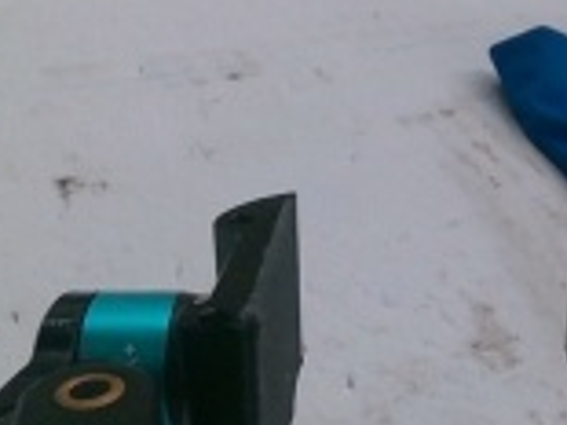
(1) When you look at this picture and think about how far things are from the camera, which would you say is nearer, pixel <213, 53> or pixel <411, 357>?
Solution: pixel <411, 357>
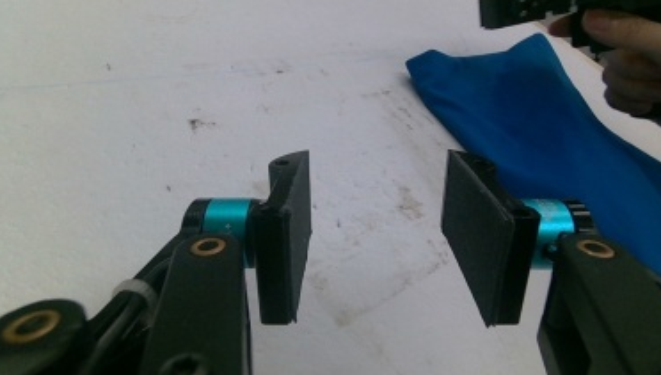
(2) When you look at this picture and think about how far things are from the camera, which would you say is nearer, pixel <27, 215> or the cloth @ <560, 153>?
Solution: pixel <27, 215>
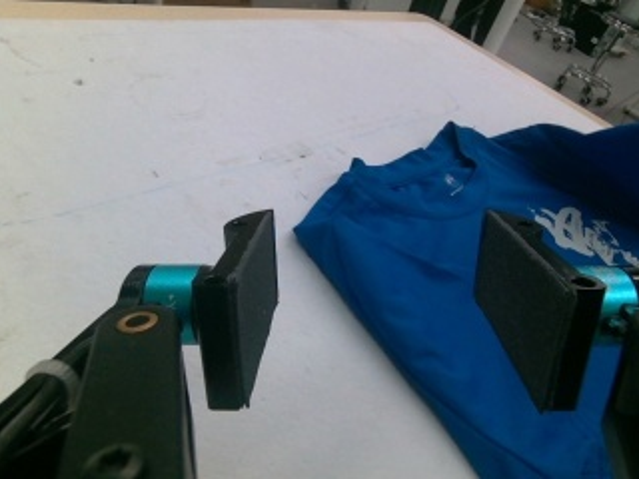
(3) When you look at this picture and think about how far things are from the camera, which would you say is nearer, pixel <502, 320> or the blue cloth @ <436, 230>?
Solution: pixel <502, 320>
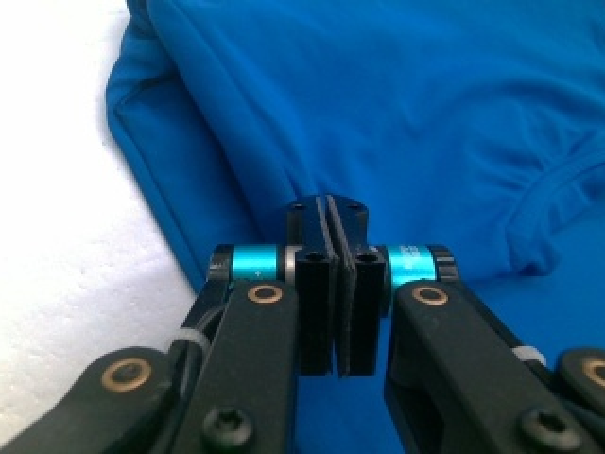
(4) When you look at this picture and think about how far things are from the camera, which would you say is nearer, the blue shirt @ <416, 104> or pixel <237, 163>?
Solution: pixel <237, 163>
